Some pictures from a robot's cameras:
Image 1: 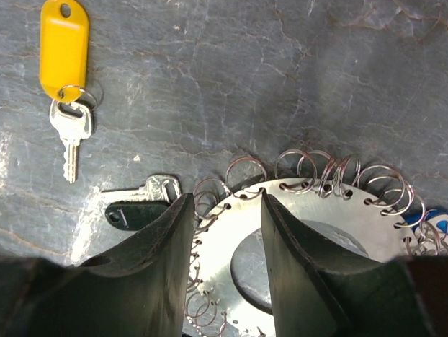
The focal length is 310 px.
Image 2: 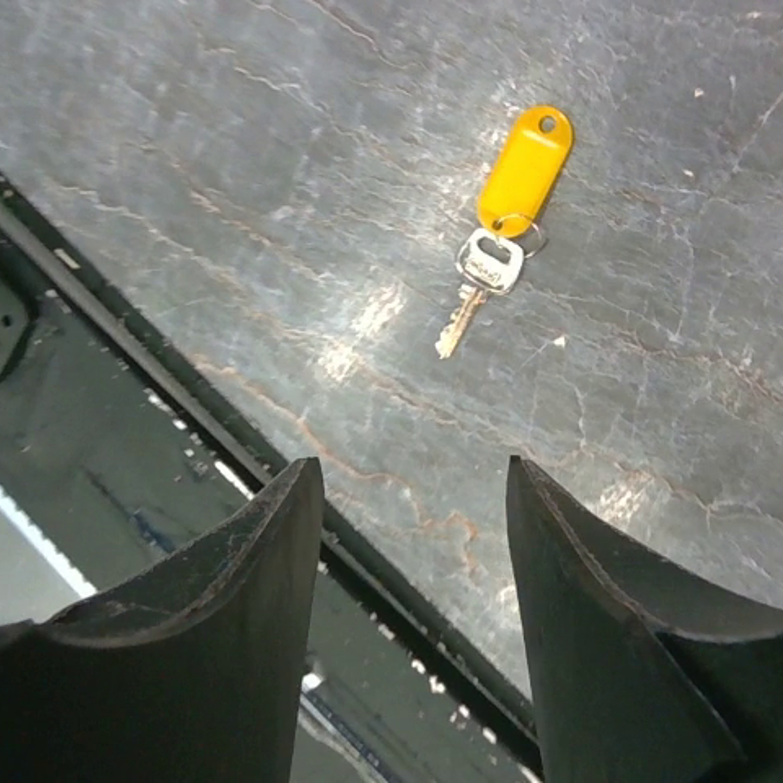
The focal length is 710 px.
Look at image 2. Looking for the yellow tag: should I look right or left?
Right.
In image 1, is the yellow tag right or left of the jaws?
Left.
